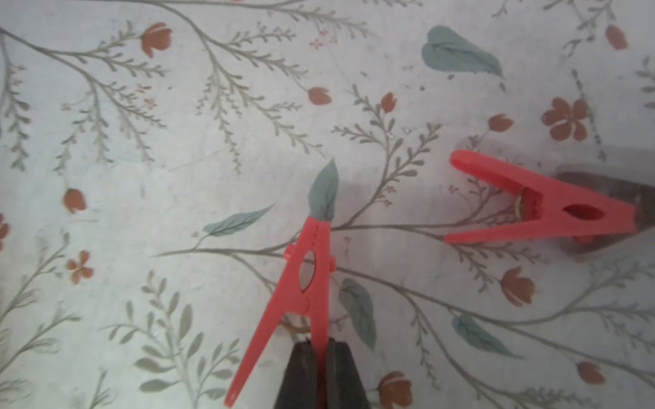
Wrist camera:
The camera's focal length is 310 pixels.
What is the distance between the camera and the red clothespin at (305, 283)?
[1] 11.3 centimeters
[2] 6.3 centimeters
[1] 11.3 centimeters
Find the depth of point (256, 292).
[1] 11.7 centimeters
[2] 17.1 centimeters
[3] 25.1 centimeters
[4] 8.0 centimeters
[1] 11.7 centimeters
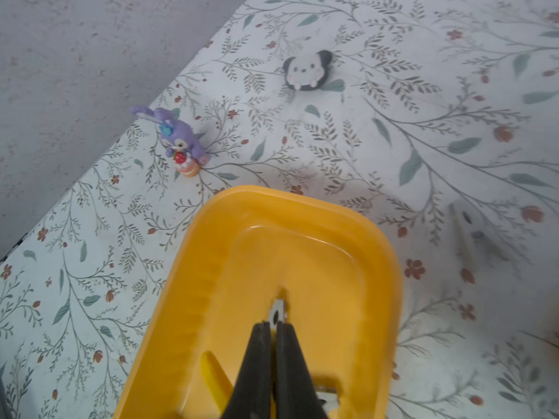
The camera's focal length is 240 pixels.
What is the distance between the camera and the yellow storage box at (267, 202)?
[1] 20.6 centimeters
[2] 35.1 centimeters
[1] 20.6 centimeters
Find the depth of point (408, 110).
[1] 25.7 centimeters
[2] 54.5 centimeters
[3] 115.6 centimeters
[1] 25.7 centimeters
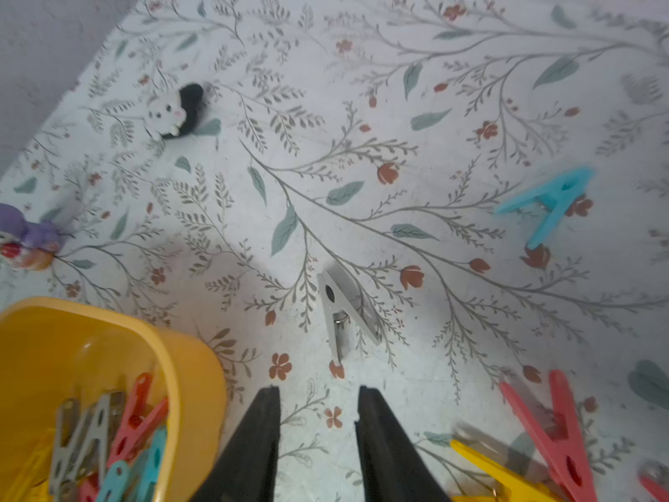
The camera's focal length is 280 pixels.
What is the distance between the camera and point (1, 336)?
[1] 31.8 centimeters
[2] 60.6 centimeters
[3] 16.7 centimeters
[3] 16.7 centimeters
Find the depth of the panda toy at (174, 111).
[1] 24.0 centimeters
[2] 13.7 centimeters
[1] 24.0 centimeters
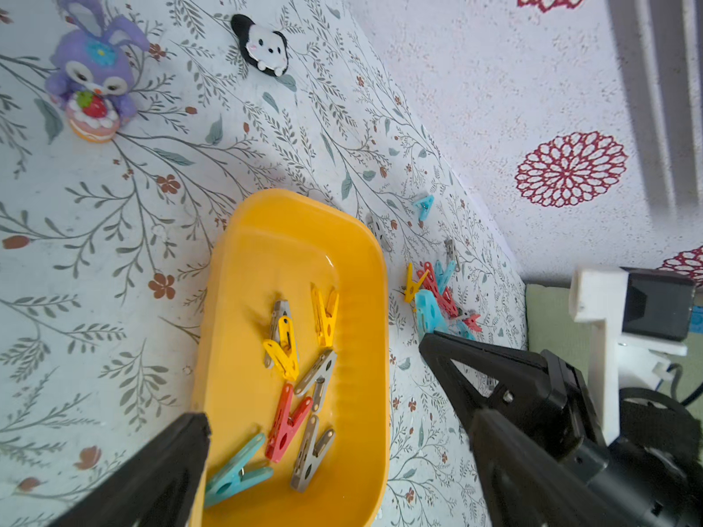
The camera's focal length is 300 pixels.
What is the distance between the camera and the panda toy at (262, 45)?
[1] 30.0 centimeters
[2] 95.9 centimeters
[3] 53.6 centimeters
[1] 30.0 centimeters
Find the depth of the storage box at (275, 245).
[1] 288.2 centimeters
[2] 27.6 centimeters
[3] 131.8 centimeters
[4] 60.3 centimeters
[2] 27.6 centimeters
